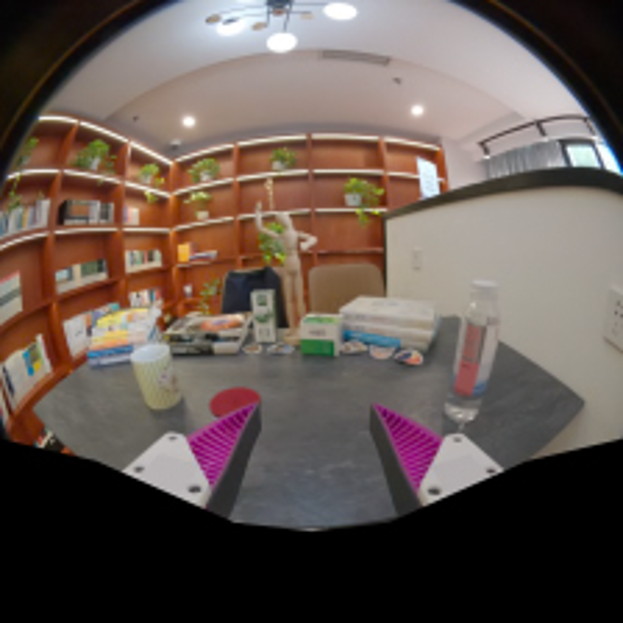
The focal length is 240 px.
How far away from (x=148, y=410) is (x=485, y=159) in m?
3.514

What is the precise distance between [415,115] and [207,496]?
2.849 m

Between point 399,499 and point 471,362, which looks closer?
point 399,499

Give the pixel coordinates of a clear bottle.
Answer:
(474, 357)

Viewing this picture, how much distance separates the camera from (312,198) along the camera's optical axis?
2.225m

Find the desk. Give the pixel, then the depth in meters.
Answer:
(307,418), 0.304 meters

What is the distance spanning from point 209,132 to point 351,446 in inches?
111.43

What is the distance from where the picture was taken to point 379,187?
229.8 cm

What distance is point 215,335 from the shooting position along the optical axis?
1.734 feet

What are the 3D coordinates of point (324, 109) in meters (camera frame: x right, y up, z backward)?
(0.106, 1.945, -1.743)

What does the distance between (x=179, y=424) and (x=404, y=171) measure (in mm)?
2835

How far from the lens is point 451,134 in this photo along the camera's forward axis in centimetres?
187.9

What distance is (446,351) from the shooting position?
0.466m

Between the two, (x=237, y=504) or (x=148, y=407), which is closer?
(x=237, y=504)

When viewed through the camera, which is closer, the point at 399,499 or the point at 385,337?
the point at 399,499

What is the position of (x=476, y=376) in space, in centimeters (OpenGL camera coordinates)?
(19.6, -8.0, -23.3)

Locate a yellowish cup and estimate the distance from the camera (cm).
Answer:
(157,376), 28.4 cm

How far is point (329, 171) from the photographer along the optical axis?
2169mm

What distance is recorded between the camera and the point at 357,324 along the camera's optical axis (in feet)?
1.738

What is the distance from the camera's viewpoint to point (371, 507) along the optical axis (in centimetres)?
16.1
